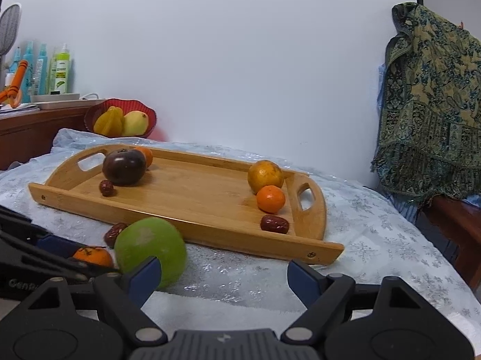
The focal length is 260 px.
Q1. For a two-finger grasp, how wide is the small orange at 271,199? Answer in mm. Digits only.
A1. 35

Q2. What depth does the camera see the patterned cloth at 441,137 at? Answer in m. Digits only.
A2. 0.560

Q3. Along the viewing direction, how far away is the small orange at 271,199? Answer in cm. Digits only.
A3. 30.8

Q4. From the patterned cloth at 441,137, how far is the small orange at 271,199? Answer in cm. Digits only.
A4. 68.3

